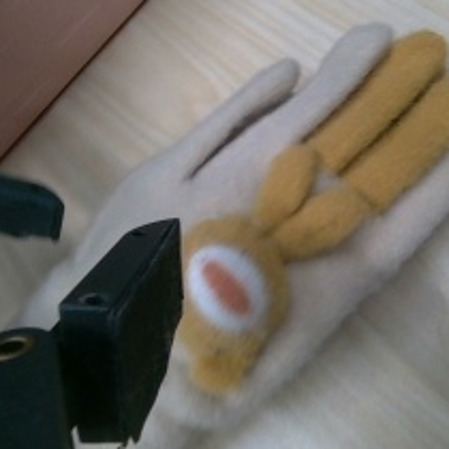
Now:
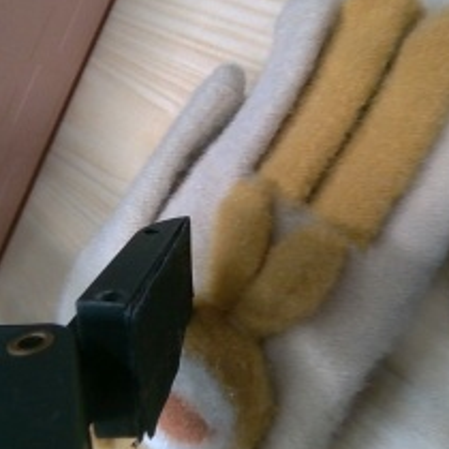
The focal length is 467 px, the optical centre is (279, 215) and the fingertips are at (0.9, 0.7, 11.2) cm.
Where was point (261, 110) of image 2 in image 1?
[319, 100]
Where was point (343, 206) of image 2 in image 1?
[368, 182]
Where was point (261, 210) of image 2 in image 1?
[307, 169]
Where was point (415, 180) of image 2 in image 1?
[421, 180]
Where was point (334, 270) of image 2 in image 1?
[355, 223]
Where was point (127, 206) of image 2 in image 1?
[189, 143]
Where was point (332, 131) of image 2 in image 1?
[369, 130]
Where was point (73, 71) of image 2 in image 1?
[122, 18]
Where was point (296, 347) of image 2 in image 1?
[311, 272]
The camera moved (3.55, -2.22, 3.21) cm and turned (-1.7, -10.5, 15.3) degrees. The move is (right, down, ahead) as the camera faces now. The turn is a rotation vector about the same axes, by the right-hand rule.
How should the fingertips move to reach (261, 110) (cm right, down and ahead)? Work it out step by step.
Same point in image 1: (319, 100)
Lens distortion: small
Corrected for the turn = (319, 100) rotated by (1.7, 10.5, -15.3) degrees = (372, 64)
Disparity in x = 372 - 261 = 111 px
Pixels from centre = 372 - 279 = 93 px
Depth = (focal length * move right - pixels from centre * move ahead) / disparity = (467 * 3.55 - 93 * 3.21) / 111 = (1657.85 - 298.53) / 111 = 1359.32 / 111 = 12.2 cm
Right of the camera = (x - centre x) * depth / focal length = (261 - 279) * 12.2 / 467 = -0.5 cm
Down from the camera = (y - centre y) * depth / focal length = (110 - 215) * 12.2 / 467 = -2.7 cm
Offset = (right, down, depth) - fingertips = (-0.5, -2.7, 12.2) - (0.9, 0.7, 11.2) = (-1.4, -3.4, 1.0) cm
Would closing now pinch that exact spot? no
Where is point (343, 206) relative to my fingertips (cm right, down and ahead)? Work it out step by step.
Same point in image 1: (368, 182)
Lens distortion: small
Corrected for the turn = (368, 182) rotated by (1.7, 10.5, -15.3) degrees = (446, 131)
Disparity in x = 446 - 343 = 103 px
Pixels from centre = 446 - 279 = 167 px
Depth = (focal length * move right - pixels from centre * move ahead) / disparity = (467 * 3.55 - 167 * 3.21) / 103 = (1657.85 - 536.07) / 103 = 1121.78 / 103 = 10.9 cm
Right of the camera = (x - centre x) * depth / focal length = (343 - 279) * 10.9 / 467 = 1.5 cm
Down from the camera = (y - centre y) * depth / focal length = (206 - 215) * 10.9 / 467 = -0.2 cm
Offset = (right, down, depth) - fingertips = (1.5, -0.2, 10.9) - (0.9, 0.7, 11.2) = (0.6, -0.9, -0.3) cm
Would closing now pinch that exact spot? yes
